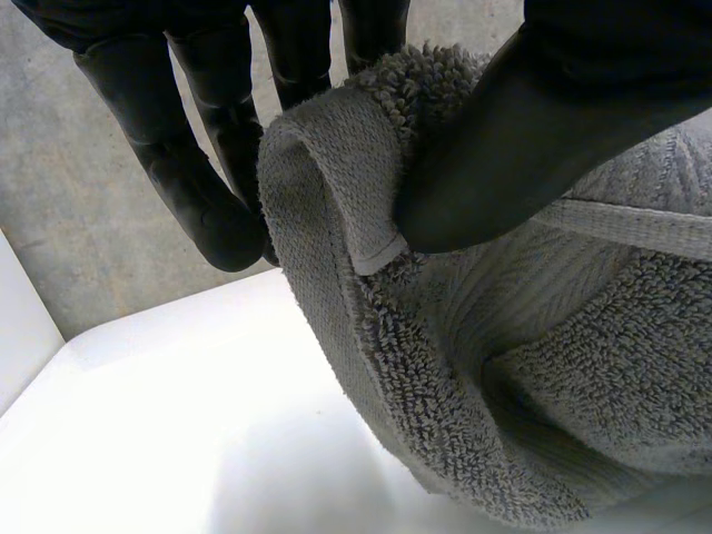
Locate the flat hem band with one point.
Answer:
(634, 226)

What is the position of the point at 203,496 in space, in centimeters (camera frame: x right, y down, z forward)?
(-9.3, 13.7, 26.2)

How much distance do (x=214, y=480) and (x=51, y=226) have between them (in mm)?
484

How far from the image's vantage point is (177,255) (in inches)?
24.85

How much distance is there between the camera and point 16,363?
0.499 m

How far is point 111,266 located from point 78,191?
109 millimetres

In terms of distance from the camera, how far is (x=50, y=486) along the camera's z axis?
0.316 meters

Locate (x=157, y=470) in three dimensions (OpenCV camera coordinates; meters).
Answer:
(-0.137, 0.137, 0.298)

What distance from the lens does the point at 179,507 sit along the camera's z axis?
0.259 meters

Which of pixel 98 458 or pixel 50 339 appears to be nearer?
pixel 98 458

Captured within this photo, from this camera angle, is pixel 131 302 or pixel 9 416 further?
pixel 131 302

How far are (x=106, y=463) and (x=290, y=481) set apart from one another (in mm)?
163

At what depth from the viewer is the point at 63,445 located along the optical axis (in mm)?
361

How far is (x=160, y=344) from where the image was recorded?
505 mm

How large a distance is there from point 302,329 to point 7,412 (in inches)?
12.62

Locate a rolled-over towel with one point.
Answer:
(534, 379)

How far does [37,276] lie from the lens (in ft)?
1.954

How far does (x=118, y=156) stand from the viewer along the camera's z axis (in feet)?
1.886
